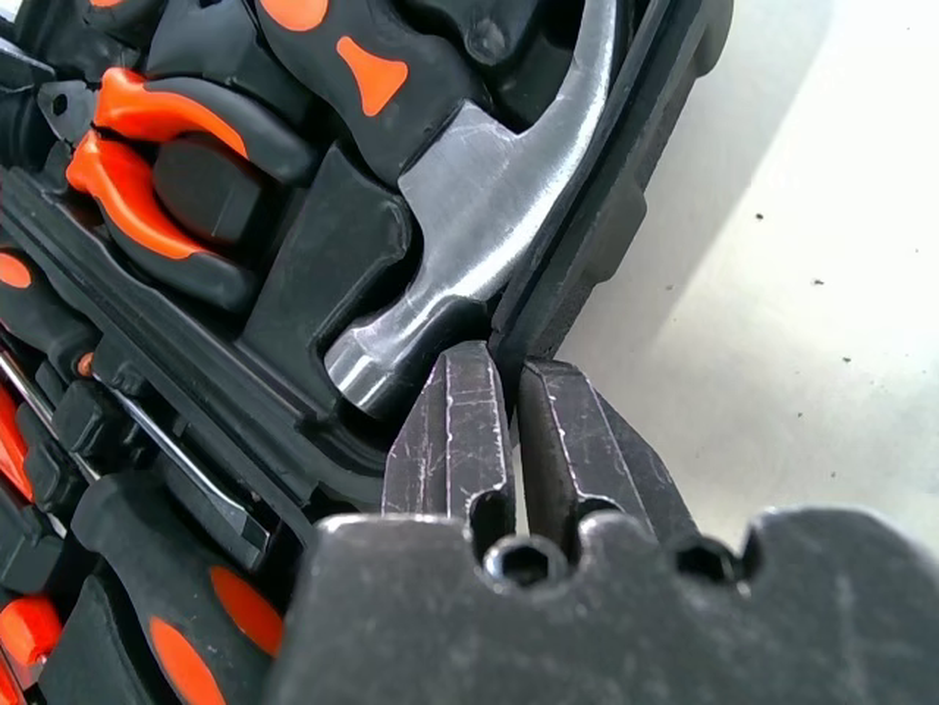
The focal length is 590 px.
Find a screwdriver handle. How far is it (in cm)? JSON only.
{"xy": [213, 630], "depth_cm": 12.8}
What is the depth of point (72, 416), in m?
0.174
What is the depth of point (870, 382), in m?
0.103
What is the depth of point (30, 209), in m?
0.189
